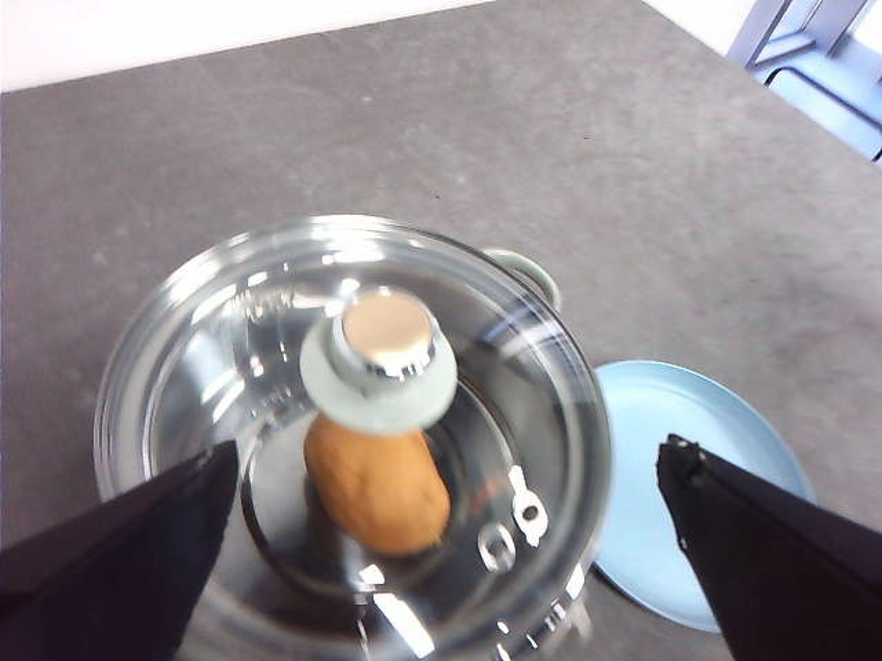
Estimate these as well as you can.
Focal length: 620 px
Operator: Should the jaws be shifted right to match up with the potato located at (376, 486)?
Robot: No.
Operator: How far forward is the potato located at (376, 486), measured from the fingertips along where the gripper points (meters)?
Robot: 0.154 meters.
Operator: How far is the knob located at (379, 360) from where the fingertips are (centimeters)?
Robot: 13.0 centimeters.
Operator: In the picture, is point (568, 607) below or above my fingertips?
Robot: Below.
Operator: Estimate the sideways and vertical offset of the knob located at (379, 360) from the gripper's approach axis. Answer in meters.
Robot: 0.030 meters to the left and 0.030 meters down.
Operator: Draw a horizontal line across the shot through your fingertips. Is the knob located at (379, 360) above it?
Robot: Yes.
